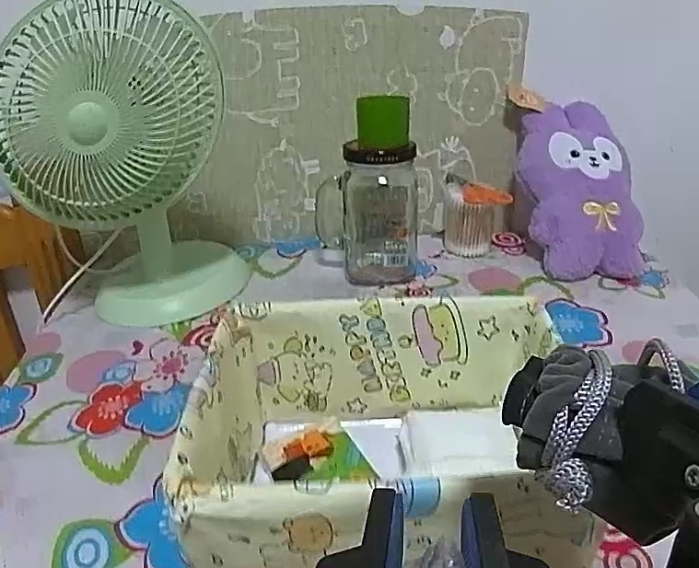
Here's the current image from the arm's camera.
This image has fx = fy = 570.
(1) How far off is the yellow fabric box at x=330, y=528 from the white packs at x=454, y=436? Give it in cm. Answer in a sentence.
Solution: The distance separating the white packs at x=454, y=436 and the yellow fabric box at x=330, y=528 is roughly 13.5 cm.
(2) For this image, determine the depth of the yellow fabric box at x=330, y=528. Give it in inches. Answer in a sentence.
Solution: The z-distance from the camera to the yellow fabric box at x=330, y=528 is 8.2 in.
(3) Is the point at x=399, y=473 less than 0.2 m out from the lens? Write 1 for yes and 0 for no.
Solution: 0
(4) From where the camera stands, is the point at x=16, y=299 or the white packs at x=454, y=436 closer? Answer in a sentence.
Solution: When the point at x=16, y=299 and the white packs at x=454, y=436 are compared by distance to the camera, the closer is the white packs at x=454, y=436.
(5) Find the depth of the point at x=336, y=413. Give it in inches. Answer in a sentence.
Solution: Relative to the camera, the point at x=336, y=413 sits at a depth of 14.3 in.
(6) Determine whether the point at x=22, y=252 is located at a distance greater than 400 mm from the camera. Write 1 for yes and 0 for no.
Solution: 1
